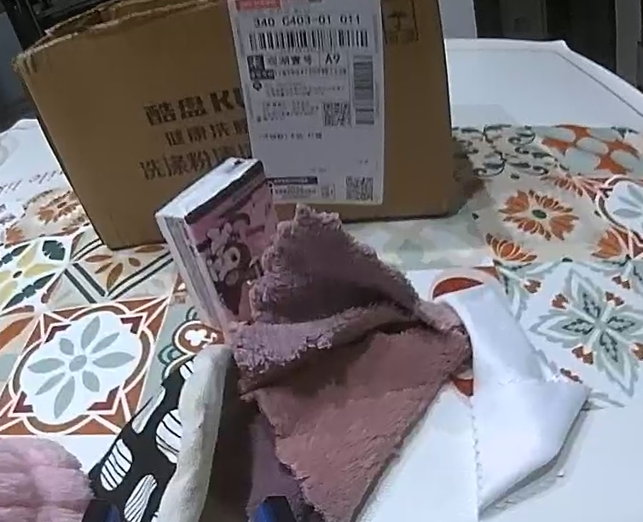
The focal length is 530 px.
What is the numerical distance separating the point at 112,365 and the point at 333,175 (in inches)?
6.33

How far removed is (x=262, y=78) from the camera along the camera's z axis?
0.867 feet

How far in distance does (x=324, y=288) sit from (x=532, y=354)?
0.091 meters

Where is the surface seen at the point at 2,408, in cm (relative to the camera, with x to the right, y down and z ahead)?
(-16.6, 7.4, 23.2)

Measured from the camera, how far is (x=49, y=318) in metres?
0.289

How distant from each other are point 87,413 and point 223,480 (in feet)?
0.330

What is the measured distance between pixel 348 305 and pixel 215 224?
0.069m

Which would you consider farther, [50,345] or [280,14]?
[50,345]

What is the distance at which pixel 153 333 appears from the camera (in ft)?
0.870

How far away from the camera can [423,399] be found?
7.92 inches

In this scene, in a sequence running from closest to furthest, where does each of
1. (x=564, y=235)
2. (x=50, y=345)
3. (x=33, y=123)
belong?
1. (x=50, y=345)
2. (x=564, y=235)
3. (x=33, y=123)

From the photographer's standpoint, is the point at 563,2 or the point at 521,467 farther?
the point at 563,2

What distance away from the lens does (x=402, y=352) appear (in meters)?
0.205

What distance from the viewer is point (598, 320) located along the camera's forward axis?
0.240 meters

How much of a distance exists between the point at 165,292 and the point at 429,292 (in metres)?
0.148

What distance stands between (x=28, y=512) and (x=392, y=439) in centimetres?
13.0

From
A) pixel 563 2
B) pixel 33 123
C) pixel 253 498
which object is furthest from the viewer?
pixel 563 2

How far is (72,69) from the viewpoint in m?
0.254

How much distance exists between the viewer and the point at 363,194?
0.309 m

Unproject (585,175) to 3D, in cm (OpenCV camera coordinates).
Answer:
(19.6, -7.1, 35.1)

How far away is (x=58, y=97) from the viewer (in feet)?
0.866

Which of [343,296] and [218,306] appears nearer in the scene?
[343,296]

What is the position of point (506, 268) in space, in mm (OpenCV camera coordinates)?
(101, 0, 276)
